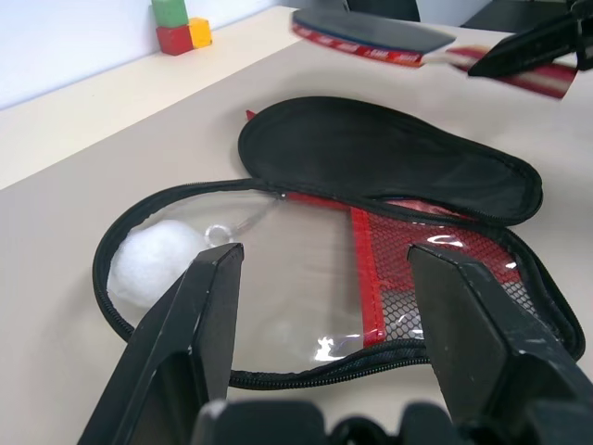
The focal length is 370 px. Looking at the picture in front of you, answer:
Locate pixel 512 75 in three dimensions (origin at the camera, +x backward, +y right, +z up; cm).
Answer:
(-28.6, 17.3, 12.1)

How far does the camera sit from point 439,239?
244mm

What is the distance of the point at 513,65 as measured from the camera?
279mm

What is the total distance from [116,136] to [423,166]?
315 mm

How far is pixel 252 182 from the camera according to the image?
292 millimetres

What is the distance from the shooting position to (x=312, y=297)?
0.224 meters

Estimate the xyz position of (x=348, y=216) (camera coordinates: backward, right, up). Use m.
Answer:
(-0.274, 0.039, 0.008)

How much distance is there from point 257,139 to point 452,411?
311 millimetres

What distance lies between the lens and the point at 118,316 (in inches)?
6.25

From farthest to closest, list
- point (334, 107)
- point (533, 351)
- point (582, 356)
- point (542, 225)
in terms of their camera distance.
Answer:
point (334, 107) → point (542, 225) → point (582, 356) → point (533, 351)

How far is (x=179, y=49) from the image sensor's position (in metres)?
0.578

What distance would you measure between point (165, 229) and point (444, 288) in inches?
6.45

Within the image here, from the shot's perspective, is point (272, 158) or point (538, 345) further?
point (272, 158)

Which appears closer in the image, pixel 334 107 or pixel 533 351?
pixel 533 351

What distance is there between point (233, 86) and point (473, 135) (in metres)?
0.298

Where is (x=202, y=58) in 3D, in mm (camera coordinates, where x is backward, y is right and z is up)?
(-572, -150, 268)

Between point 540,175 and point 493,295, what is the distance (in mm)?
294

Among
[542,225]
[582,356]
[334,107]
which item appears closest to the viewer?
[582,356]

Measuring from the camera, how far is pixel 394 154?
0.332 metres

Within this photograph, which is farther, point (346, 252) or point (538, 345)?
point (346, 252)

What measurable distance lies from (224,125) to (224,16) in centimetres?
41.8

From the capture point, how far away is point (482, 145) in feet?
1.075

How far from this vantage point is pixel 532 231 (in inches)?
10.12
